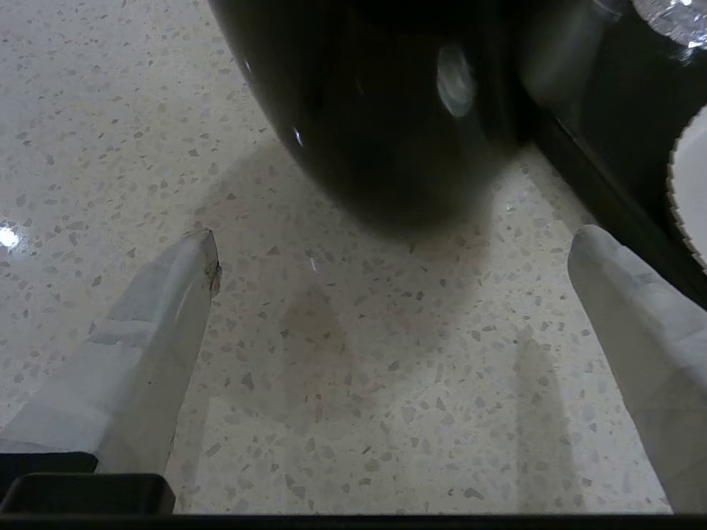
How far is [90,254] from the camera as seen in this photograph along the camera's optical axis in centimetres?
17.3

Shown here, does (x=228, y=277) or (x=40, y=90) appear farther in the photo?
(x=40, y=90)

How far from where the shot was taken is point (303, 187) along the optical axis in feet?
0.59

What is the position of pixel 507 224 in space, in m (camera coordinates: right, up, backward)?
(0.055, 0.014, -0.171)

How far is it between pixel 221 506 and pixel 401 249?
0.10 m

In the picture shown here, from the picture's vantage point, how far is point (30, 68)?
0.21 metres

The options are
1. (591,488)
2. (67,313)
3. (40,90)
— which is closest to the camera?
(591,488)

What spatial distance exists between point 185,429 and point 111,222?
0.08 metres

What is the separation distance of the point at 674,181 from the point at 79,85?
232mm

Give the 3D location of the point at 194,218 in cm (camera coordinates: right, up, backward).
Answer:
(-5.8, 1.7, -17.7)

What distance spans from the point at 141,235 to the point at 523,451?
14.7cm

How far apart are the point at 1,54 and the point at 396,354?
0.22m

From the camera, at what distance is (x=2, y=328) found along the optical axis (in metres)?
0.16

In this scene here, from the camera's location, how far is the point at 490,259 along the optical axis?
16.6cm

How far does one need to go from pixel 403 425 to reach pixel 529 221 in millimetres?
84

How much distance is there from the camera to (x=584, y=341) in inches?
6.04

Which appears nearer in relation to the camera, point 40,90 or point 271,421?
point 271,421

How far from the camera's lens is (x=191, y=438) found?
0.479 feet

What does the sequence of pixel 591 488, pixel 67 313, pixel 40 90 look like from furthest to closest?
pixel 40 90, pixel 67 313, pixel 591 488

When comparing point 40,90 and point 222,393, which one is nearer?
point 222,393

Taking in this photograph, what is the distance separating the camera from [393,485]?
0.455 feet

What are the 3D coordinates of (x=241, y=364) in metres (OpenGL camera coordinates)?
(-0.036, -0.032, -0.155)

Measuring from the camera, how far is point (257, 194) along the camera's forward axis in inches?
7.07
